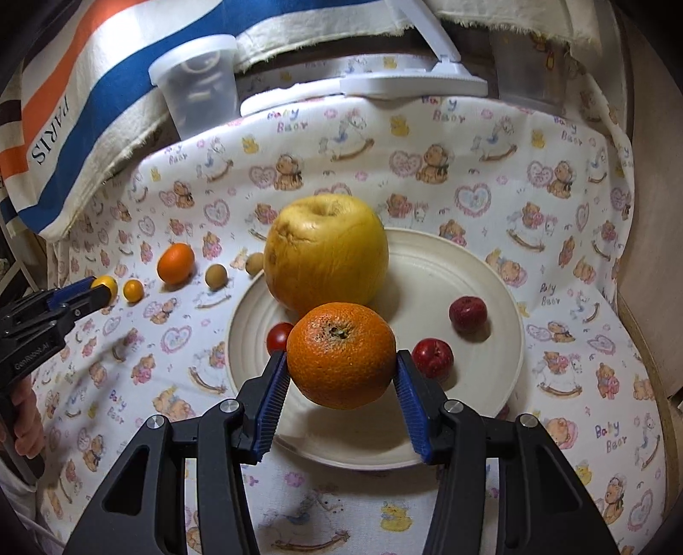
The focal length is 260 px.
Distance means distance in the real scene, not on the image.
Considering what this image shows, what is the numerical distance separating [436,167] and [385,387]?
18.6 cm

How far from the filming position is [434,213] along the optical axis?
22.7 cm

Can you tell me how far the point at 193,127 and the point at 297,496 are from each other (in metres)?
0.326

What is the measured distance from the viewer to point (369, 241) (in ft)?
0.514

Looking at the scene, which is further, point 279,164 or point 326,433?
point 279,164

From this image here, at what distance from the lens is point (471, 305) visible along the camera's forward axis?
154 millimetres

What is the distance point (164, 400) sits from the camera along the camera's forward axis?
0.153 meters

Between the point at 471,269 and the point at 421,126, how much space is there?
0.123 metres

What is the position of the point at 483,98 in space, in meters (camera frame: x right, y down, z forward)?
(0.124, -0.165, 0.159)

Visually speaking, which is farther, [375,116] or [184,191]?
[184,191]

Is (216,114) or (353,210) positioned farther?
(216,114)

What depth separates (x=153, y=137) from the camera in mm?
231

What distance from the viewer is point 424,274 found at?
0.209 m

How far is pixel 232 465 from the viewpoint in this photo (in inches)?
2.01

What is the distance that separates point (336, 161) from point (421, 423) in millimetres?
208

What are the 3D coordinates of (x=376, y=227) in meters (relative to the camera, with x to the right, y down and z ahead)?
(0.022, -0.038, 0.163)

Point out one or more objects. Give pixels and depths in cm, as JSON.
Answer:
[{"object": "cream round plate", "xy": [491, 282], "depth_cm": 17.1}]

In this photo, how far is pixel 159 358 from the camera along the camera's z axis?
0.602 feet
